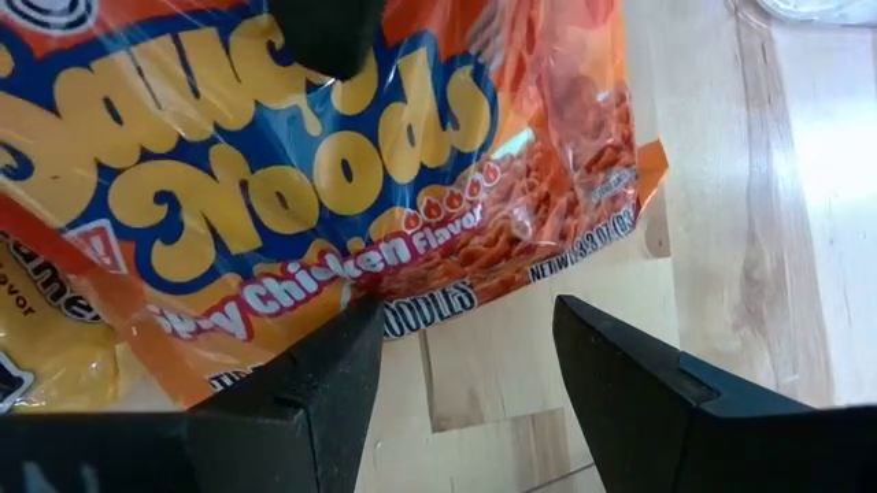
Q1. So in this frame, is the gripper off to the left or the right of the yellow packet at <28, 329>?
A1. Right

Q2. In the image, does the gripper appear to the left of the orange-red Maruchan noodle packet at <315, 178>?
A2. No

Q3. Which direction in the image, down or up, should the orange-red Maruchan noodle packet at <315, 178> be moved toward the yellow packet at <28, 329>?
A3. Down

